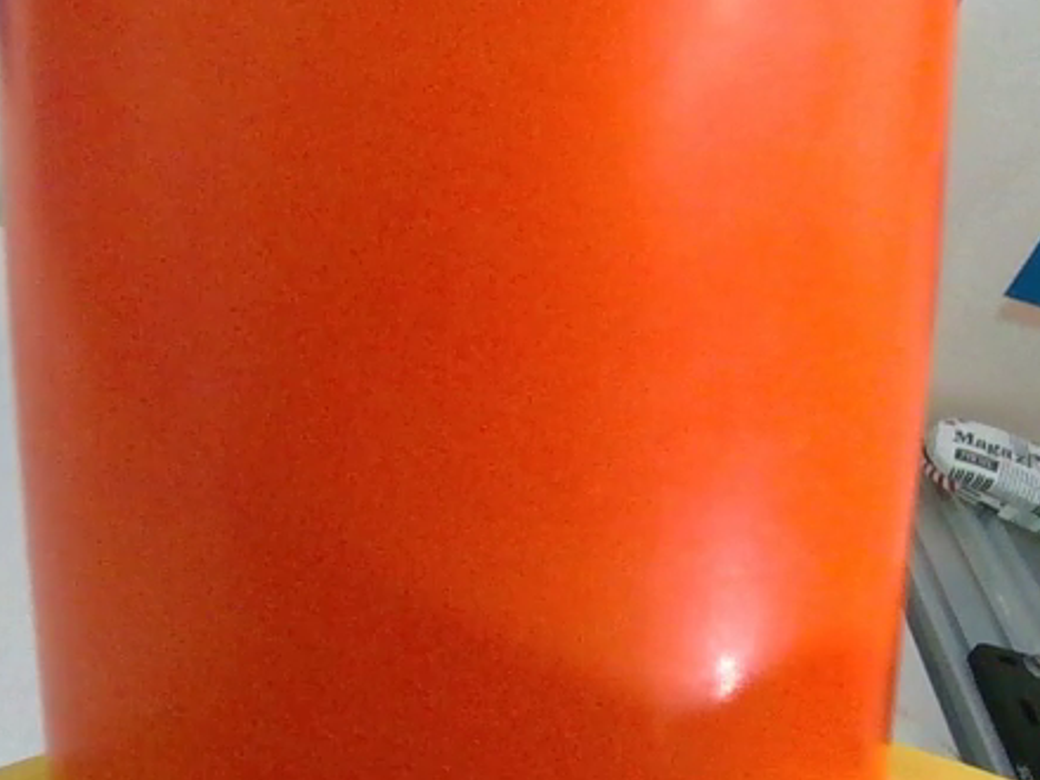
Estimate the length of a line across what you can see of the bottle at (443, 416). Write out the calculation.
True span ≈ 5.4 cm
Edges: (20, 416), (920, 416)
Span in the image = 920 − 20 = 900 px
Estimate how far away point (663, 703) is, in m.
0.049
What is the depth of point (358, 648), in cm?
4.9
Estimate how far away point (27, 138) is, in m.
0.051
